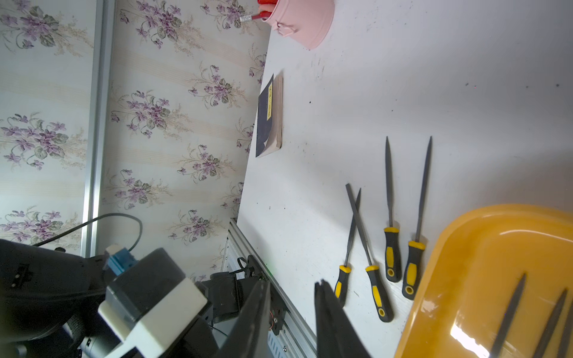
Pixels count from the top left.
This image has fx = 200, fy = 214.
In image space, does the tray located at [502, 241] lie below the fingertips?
No.

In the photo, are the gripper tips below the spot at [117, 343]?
No.

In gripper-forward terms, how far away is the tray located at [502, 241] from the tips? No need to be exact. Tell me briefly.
0.08m or so.

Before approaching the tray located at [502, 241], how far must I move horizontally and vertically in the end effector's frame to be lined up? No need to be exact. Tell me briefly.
Move the gripper 0.19m to the right and 0.04m down.

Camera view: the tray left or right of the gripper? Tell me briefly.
Hmm, right.

